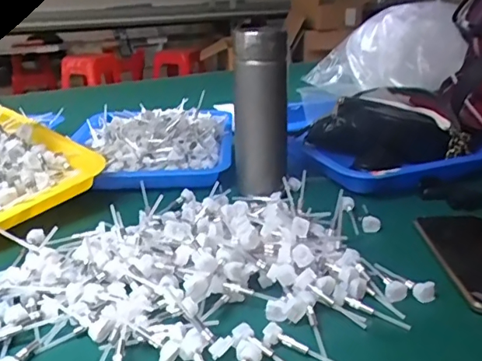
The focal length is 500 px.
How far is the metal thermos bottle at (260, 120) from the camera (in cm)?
62.9
